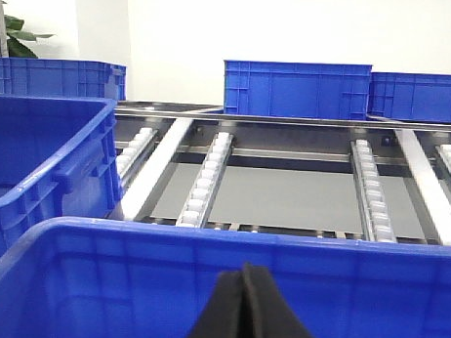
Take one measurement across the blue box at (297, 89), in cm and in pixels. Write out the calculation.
Actual span: about 38.5 cm
Edge pixels: (226, 87), (368, 92)
Span in the image = sqrt((368 - 226)^2 + (92 - 87)^2) = 142 px
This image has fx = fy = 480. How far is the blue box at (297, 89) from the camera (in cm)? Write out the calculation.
Depth = focal length * actual span / span in the image = 480 * 38.5 / 142 = 130.1 cm
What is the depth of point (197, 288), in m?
0.428
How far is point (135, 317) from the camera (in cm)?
45.4
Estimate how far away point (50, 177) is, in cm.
52.1
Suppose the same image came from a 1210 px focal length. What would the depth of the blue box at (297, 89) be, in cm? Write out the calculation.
Depth = focal length * actual span / span in the image = 1210 * 38.5 / 142 = 328.1 cm
